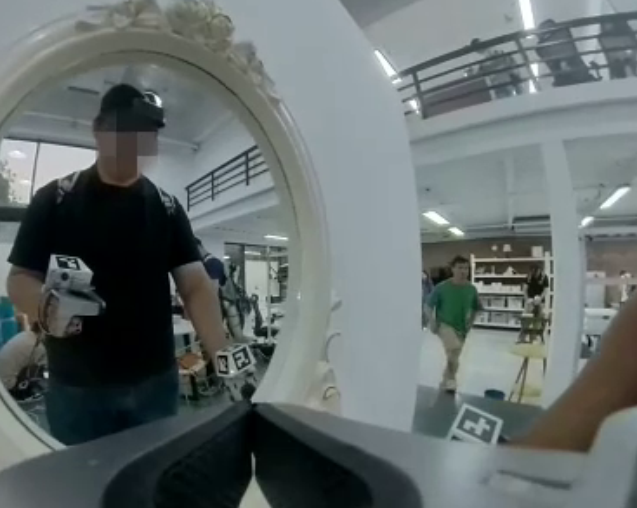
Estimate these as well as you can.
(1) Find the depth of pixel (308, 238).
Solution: 1.5 ft
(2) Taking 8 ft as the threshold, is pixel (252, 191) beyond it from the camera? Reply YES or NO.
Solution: YES
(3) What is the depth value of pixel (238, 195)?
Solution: 17.0 ft
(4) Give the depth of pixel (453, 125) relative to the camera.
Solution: 8.4 ft
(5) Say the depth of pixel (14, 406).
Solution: 0.4 ft
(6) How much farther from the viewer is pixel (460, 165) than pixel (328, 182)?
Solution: 8.1 ft
